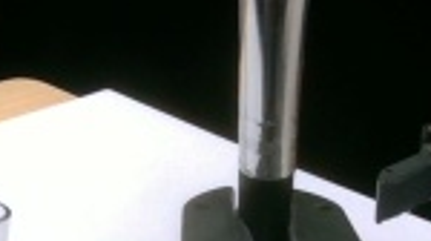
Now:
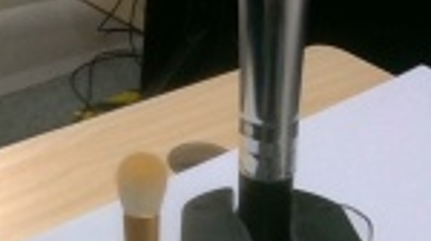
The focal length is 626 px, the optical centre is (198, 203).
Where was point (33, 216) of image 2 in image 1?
out of view
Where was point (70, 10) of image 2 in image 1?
out of view
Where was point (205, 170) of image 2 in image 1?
out of view
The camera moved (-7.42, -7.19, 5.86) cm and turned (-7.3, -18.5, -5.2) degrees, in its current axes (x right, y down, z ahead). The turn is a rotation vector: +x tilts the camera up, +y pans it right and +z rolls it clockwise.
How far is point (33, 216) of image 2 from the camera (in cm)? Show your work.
Match in image 1: out of view, so can't triangulate
Estimated depth: about 36.0 cm
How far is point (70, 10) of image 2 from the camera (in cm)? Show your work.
Match in image 1: out of view, so can't triangulate
Estimated depth: about 202.6 cm
